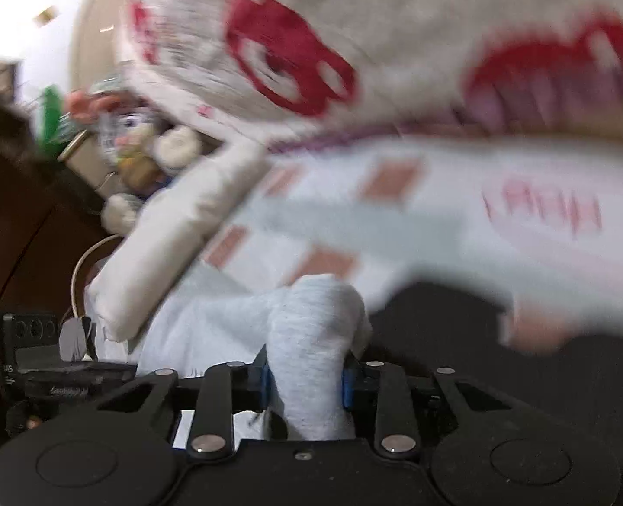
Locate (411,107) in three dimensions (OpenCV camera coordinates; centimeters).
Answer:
(11.0, -16.3, 32.1)

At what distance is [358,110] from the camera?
0.38 meters

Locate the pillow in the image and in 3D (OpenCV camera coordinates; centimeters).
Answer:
(187, 220), at (-18.6, -5.2, 46.5)

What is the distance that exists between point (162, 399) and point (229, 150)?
506mm

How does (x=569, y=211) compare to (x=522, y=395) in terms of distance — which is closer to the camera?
(x=522, y=395)

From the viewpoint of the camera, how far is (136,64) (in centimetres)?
70.9

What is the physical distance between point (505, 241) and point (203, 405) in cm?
20.9

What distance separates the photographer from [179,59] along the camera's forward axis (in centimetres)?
54.3

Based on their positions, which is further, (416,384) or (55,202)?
(55,202)

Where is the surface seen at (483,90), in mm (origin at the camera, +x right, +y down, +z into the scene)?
(158, -153, 241)

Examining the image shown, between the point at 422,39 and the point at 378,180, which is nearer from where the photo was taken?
the point at 422,39

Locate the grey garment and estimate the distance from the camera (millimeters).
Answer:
(309,324), 115 millimeters

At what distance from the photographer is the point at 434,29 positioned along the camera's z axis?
0.22m

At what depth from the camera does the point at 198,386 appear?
84mm

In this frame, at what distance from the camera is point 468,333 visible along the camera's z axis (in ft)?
0.56

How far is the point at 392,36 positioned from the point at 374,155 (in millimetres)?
151

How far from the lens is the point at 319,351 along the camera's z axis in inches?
4.23

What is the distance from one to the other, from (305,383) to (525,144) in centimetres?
28.2

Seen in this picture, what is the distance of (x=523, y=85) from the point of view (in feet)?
0.67
